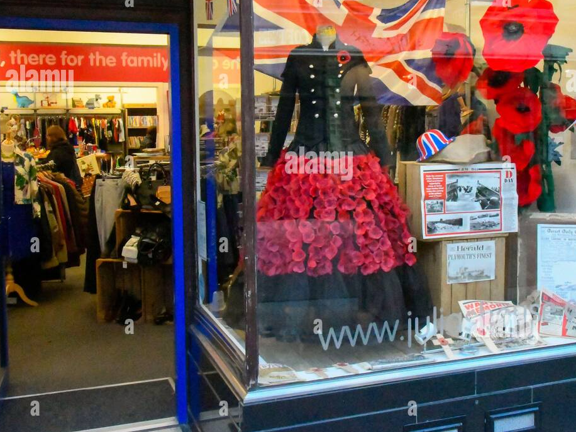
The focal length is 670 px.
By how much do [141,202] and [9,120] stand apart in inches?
88.3

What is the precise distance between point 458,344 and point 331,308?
597 mm

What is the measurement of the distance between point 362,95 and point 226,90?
736 millimetres

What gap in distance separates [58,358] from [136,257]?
0.89m

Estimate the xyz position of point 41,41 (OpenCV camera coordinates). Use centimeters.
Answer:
(-251, -177, 693)

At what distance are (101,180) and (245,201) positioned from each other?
11.8 ft

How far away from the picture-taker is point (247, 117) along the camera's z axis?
97.1 inches

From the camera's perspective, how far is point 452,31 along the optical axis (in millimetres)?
3430

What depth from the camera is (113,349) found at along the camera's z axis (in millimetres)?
4663

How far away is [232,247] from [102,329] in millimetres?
2475

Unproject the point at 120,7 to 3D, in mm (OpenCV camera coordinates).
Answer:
(-795, -989, 3211)

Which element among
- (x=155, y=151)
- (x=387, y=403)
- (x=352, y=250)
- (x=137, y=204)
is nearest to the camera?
(x=387, y=403)

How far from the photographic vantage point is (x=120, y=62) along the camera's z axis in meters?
7.55

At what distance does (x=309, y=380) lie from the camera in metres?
2.68

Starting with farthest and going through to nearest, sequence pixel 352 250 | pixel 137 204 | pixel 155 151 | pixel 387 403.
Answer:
pixel 155 151
pixel 137 204
pixel 352 250
pixel 387 403

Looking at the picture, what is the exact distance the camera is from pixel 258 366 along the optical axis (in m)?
2.61

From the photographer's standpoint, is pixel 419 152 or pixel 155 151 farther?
pixel 155 151

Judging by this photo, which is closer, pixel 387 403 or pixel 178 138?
pixel 387 403

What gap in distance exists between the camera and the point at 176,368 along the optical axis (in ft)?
11.7

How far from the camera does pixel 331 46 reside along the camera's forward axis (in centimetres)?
327

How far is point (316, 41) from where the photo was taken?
3.25 metres

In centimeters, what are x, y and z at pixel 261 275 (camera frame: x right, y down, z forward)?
(-11, 25, 282)

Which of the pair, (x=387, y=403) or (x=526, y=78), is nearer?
(x=387, y=403)
